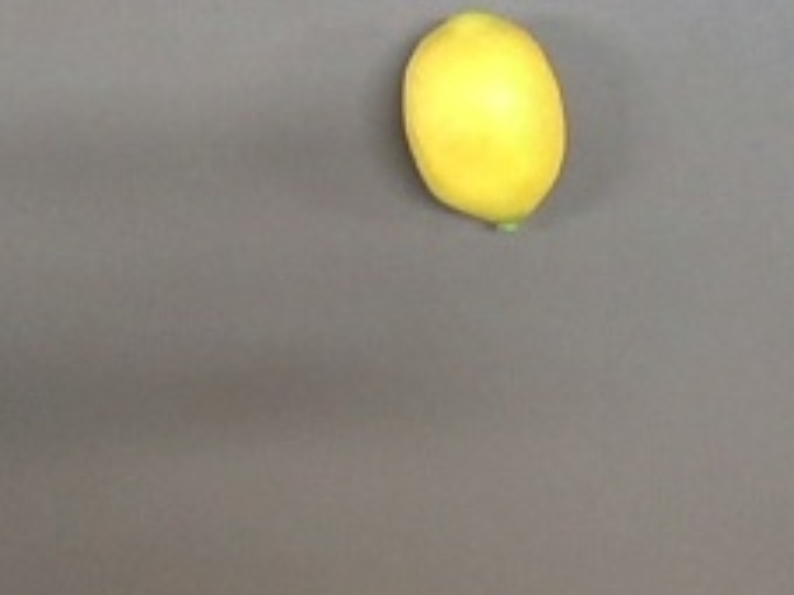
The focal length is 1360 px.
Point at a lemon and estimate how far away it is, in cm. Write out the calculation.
Location: (484, 106)
Edge pixels: (484, 15), (484, 218)
Span in the image = 218 - 15 = 203 px
Real span ~ 8.0 cm
Depth = focal length * real span / span in the image = 1360 * 8.0 / 203 = 53.6 cm
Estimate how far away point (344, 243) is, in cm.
58.2
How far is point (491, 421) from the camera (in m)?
0.60
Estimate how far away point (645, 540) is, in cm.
60.8
